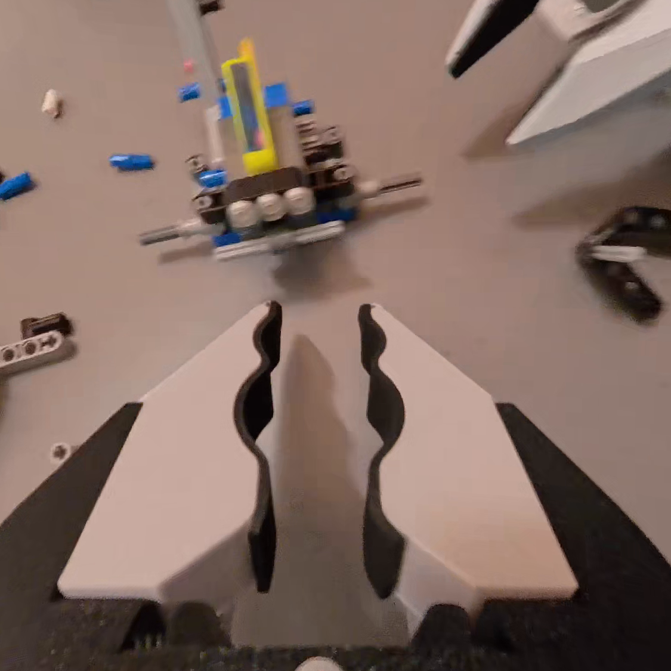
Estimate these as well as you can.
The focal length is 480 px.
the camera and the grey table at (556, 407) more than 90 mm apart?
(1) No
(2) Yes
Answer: 2
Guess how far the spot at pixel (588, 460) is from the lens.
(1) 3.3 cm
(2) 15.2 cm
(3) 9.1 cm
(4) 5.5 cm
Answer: 2
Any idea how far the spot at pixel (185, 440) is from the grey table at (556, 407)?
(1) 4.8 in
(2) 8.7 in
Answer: 1
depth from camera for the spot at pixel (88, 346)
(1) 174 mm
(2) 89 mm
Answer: 1
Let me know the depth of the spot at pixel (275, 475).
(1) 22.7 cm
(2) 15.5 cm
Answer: 2
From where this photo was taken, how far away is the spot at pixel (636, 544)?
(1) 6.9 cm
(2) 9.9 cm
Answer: 1
